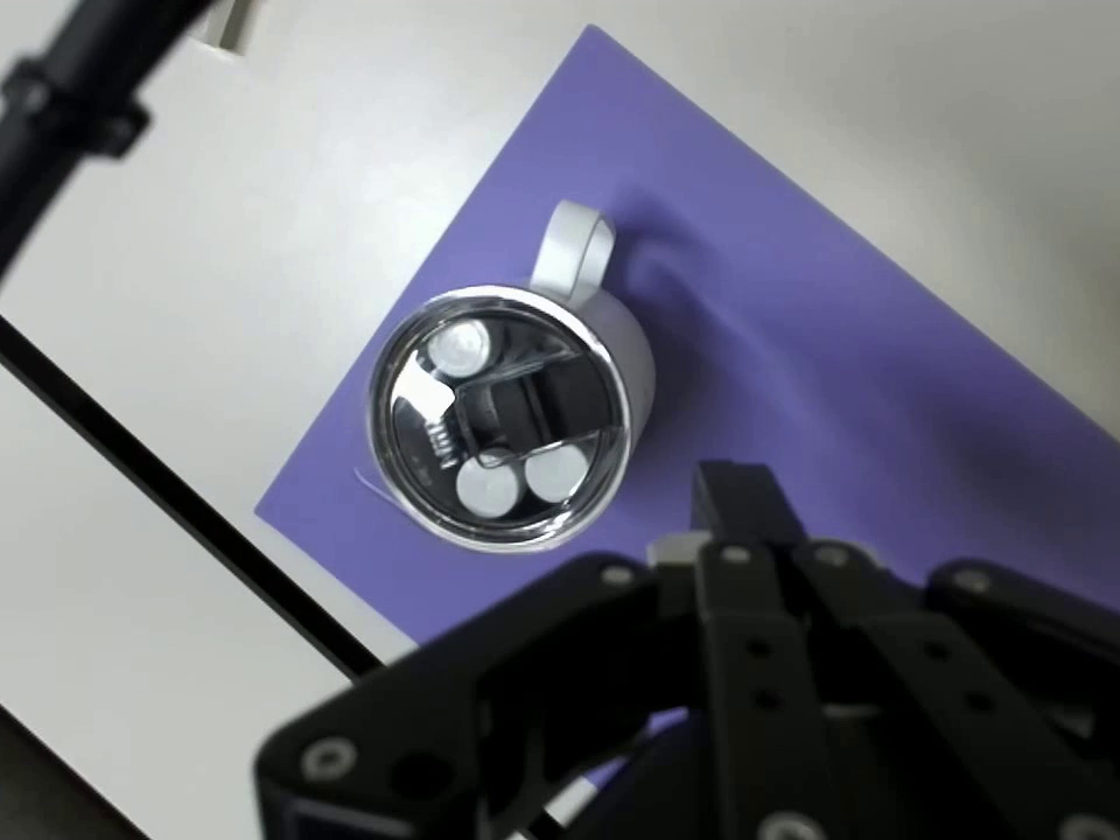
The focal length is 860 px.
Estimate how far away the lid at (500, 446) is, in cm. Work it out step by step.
Actual size ≈ 8.6 cm
Endpoints: (500, 286), (500, 551)
Apparent size = 551 − 286 = 265 px
Depth = focal length × actual size / apparent size = 860 × 8.6 / 265 = 27.9 cm
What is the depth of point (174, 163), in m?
0.372
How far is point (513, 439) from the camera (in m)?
0.273
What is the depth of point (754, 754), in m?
0.079
